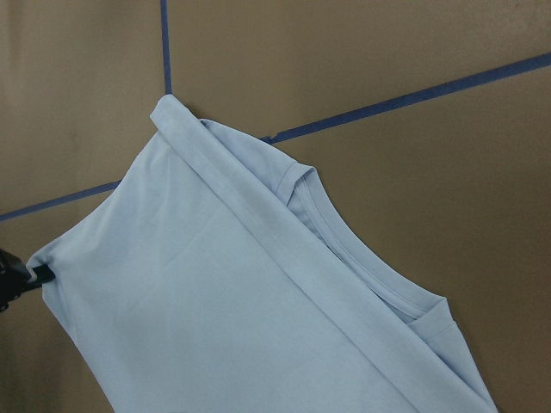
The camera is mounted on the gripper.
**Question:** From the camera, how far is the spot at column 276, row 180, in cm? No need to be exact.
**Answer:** 39 centimetres

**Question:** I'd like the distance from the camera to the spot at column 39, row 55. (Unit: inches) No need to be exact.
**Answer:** 25 inches

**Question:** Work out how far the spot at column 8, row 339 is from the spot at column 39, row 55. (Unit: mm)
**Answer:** 431 millimetres

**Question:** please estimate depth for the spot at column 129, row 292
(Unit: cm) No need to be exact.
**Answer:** 46 centimetres

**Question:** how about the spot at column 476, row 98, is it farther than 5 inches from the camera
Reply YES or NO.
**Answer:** YES

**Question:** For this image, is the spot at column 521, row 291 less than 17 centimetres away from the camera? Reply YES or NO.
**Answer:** NO

